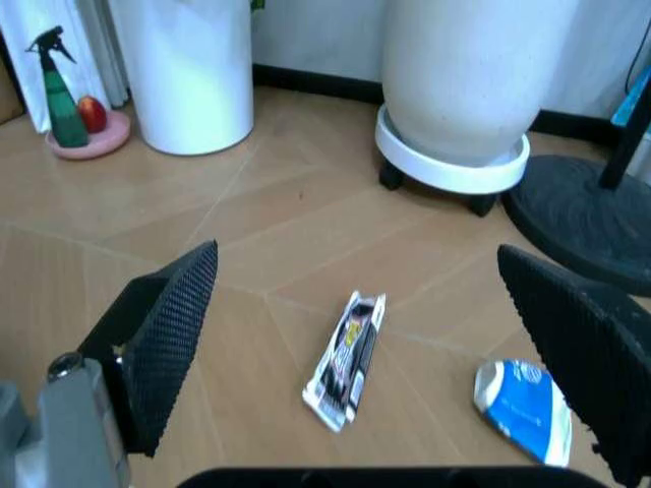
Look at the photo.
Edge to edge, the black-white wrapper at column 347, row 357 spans 7.4 cm.
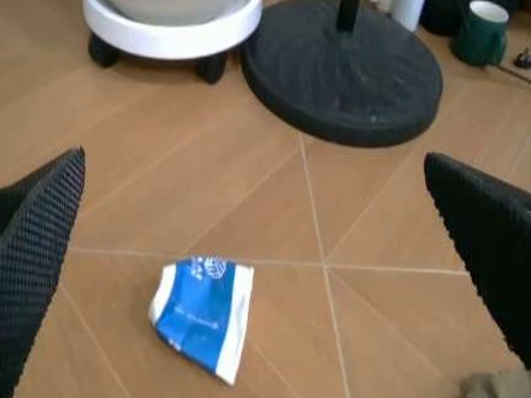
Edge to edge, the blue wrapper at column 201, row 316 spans 11.1 cm.
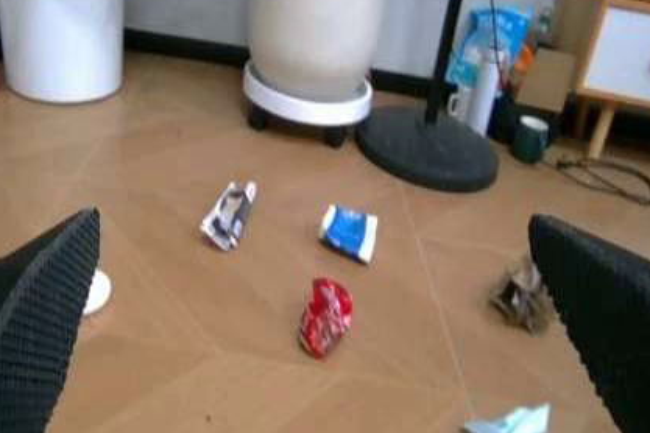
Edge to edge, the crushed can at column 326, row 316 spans 8.2 cm.
